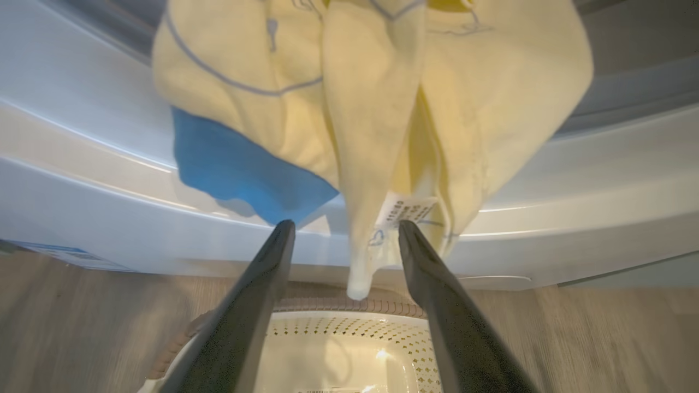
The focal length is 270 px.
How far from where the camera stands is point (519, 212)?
0.162 metres

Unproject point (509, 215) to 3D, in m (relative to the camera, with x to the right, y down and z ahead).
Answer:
(0.101, 0.016, 0.164)

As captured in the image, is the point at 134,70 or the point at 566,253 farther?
the point at 566,253

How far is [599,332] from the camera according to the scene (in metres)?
0.452

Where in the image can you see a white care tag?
[407,210]

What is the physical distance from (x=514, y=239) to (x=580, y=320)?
462 mm

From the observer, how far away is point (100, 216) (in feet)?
0.532

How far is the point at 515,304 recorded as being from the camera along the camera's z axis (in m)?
0.435

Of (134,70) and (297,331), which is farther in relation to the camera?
(297,331)

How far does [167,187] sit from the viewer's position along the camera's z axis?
0.469ft

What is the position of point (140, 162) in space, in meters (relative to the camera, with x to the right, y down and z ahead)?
(-0.105, -0.014, 0.133)

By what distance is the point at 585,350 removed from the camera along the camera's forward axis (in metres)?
0.429

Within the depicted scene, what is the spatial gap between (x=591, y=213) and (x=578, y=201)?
0.41 inches

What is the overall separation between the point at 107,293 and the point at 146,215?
0.274 meters

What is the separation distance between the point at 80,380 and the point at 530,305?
637mm

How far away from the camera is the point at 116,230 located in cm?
18.3

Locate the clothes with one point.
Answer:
[371,109]

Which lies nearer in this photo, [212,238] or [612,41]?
[612,41]

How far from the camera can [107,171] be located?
12.8cm
